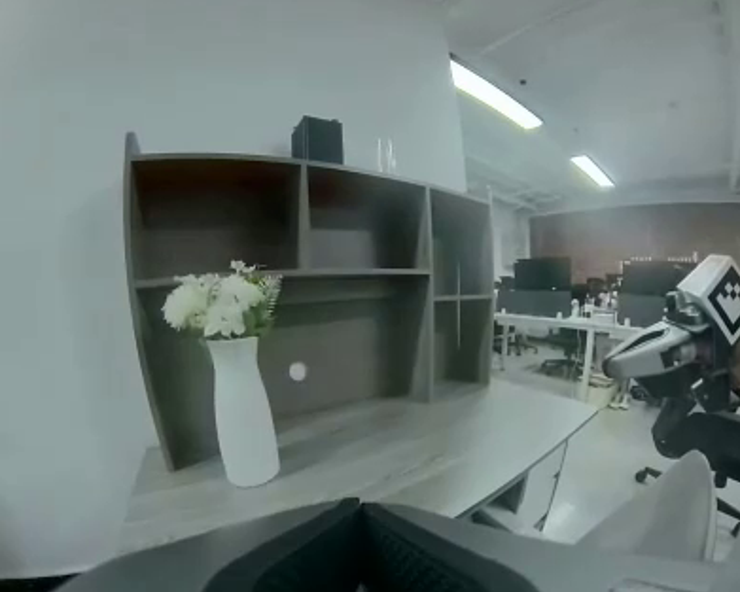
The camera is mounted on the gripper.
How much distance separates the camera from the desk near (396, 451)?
Approx. 483 millimeters.
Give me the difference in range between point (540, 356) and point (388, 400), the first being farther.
Approx. 3397 millimeters.
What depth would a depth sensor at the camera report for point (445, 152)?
Approx. 958 millimeters.
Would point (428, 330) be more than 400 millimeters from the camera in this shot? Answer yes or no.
Yes.
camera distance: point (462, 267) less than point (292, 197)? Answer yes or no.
No.
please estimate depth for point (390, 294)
Approx. 789 millimeters.
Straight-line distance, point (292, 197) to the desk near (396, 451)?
Approx. 550 millimeters.
